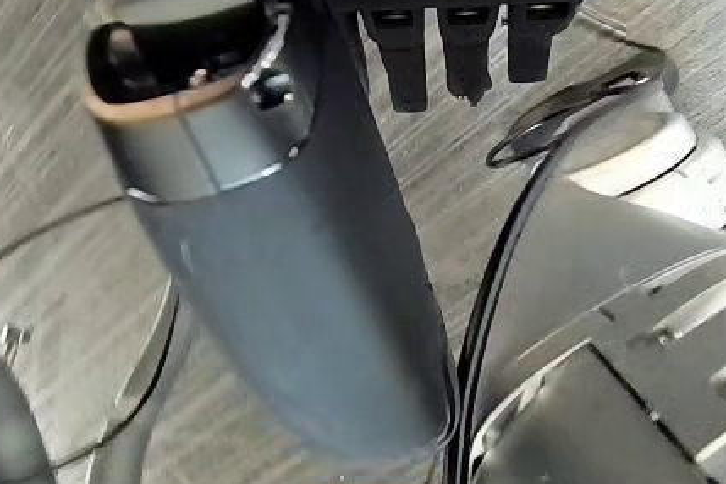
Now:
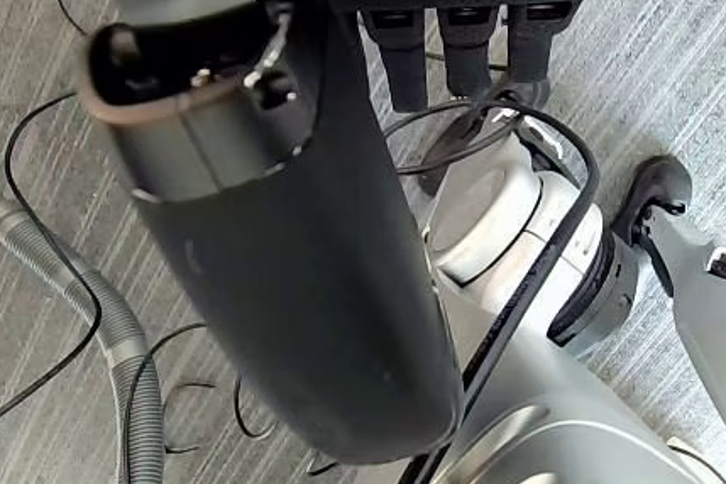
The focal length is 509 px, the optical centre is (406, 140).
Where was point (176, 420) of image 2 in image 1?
hidden
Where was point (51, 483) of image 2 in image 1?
[72, 298]
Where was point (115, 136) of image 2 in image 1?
on the gripper
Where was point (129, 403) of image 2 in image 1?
hidden
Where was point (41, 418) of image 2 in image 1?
[82, 238]
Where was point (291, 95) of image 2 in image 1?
on the gripper
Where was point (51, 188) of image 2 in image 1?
hidden
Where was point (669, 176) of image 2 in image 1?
out of view
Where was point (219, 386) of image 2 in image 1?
hidden
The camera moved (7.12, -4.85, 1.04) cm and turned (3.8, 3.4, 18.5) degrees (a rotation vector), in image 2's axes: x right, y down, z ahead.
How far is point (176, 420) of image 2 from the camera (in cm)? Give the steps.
Match in image 1: hidden, so can't triangulate
Depth ~ 80.2 cm
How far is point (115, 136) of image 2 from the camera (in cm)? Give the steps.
Match in image 1: it moves with the camera, so can't triangulate
Depth ~ 6.2 cm
